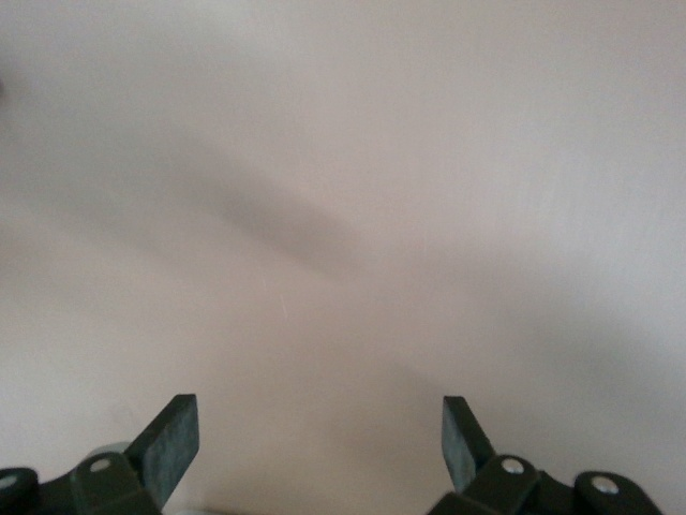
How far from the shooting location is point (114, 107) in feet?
0.88

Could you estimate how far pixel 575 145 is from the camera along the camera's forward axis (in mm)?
255

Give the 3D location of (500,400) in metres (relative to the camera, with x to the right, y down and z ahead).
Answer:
(0.116, 0.105, 0.313)

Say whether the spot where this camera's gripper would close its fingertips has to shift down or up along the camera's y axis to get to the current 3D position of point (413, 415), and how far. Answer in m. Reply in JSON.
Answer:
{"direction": "down", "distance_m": 0.057}

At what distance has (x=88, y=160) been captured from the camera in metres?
0.28

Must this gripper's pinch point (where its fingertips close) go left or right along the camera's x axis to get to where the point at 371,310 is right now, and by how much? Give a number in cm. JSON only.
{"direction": "right", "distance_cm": 2.8}

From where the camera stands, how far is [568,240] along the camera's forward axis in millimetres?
273

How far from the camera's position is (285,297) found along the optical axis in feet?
0.98

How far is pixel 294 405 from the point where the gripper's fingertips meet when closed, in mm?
173

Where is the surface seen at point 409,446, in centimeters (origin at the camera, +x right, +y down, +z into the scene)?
(5.1, 14.8, 33.2)

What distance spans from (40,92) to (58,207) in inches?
2.97

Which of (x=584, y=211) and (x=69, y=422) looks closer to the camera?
(x=584, y=211)

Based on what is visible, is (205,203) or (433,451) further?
(433,451)

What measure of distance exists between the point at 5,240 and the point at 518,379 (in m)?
0.39

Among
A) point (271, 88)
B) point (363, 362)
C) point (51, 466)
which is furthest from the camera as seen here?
point (51, 466)

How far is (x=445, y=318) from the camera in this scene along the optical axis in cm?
29.6

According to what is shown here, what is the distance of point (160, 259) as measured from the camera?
0.30 metres

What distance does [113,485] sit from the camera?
3.88 inches

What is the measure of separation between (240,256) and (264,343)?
0.07 m

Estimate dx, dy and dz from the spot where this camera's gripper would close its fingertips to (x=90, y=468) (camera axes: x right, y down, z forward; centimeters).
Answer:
(-5.4, -1.1, -6.1)

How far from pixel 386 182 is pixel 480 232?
0.07 m

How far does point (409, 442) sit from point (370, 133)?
0.24m

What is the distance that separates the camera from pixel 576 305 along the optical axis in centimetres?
28.6

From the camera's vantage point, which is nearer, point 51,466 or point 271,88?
point 271,88

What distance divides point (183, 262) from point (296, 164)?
109 mm

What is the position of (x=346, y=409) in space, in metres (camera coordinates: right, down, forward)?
(0.000, 0.115, 0.325)

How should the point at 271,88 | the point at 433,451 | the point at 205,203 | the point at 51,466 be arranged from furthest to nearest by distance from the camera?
the point at 51,466 > the point at 433,451 > the point at 205,203 > the point at 271,88
